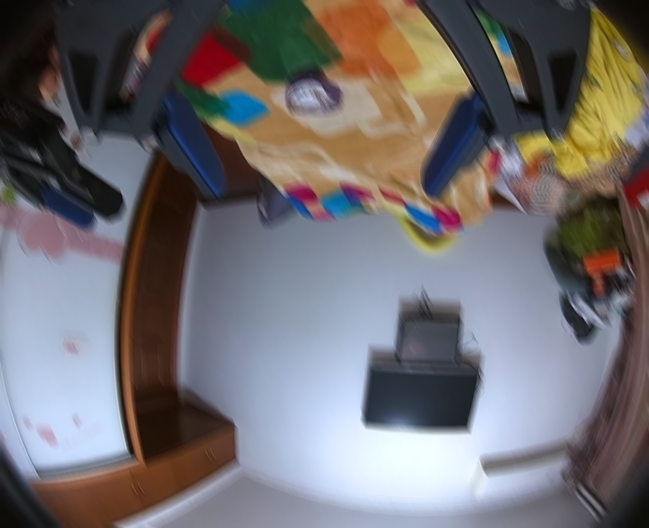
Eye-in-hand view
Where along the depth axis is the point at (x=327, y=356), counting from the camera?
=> ~161.2 centimeters
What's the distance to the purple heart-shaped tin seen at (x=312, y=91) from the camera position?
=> ~35.0 centimeters
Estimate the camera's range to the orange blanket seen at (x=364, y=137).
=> ~48.3 centimeters
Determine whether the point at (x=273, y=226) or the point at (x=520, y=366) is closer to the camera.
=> The point at (x=520, y=366)
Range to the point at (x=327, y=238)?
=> ~177.4 centimeters
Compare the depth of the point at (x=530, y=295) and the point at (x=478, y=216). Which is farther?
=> The point at (x=530, y=295)
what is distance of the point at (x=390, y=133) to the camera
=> ~46.3 centimeters
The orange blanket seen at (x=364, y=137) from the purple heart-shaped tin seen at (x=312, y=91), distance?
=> ~17.1 centimeters
